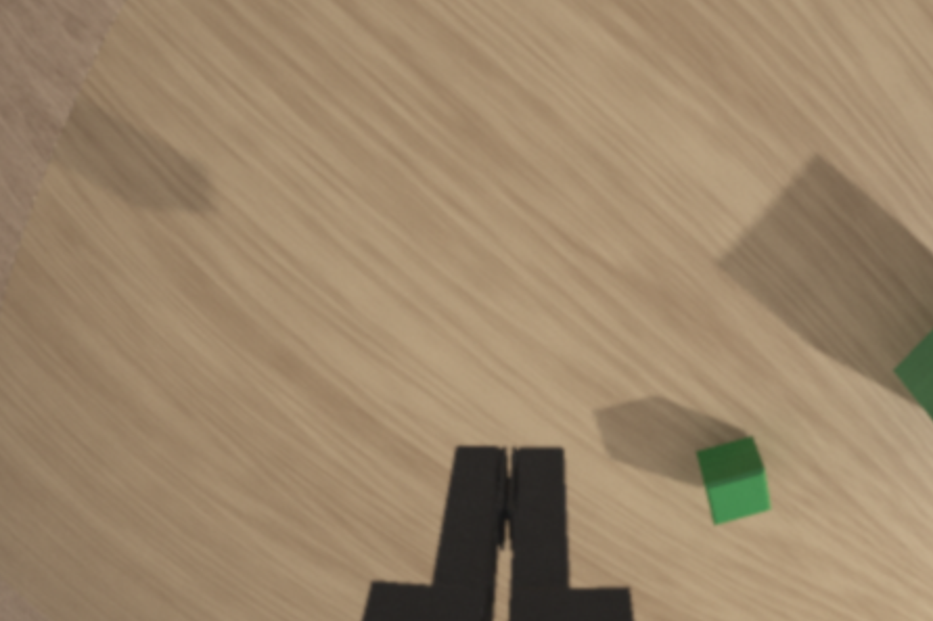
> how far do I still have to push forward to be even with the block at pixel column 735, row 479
1.1 in
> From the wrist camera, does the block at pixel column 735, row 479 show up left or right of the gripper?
right
